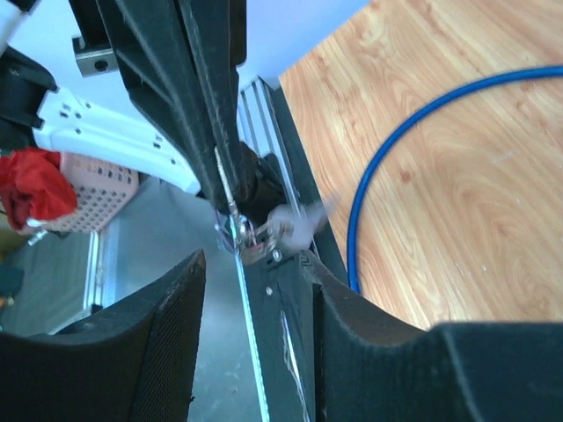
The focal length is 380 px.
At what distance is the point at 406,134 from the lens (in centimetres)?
49.9

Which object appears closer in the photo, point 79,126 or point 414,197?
point 79,126

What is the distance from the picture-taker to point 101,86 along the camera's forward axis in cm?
69.4

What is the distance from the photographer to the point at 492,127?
433 millimetres

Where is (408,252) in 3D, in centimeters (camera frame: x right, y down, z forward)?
(14.5, 4.8, 43.7)

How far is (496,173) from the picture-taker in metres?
0.411

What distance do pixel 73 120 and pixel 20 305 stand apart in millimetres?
3693

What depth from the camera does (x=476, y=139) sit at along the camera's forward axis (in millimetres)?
439

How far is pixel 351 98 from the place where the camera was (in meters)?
0.584

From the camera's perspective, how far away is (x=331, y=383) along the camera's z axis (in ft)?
0.224

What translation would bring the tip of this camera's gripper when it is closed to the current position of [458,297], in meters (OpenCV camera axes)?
(0.190, 0.069, 0.239)

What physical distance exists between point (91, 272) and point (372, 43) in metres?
0.785

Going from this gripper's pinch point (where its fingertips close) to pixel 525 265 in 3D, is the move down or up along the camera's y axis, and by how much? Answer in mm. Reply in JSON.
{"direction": "down", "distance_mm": 32}

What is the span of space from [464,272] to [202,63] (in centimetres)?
35.9

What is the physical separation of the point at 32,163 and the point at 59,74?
17.2 centimetres

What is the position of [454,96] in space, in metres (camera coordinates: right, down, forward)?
(0.213, -0.142, 0.471)

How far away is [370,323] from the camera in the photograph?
0.260 feet

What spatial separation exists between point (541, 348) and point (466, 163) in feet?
1.468

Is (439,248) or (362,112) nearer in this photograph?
(439,248)

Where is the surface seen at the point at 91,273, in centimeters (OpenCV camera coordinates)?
(-45.1, 14.9, 88.1)

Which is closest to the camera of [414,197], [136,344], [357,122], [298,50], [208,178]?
[136,344]

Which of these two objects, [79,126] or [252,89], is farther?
[252,89]

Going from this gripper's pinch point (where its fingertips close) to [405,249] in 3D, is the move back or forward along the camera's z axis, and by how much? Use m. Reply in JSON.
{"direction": "forward", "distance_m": 0.292}

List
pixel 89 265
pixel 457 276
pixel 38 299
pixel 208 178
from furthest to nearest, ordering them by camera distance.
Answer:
pixel 38 299 → pixel 89 265 → pixel 457 276 → pixel 208 178

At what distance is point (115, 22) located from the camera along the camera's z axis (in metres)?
0.150

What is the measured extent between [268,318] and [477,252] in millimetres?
271

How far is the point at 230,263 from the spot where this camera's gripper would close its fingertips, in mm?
467
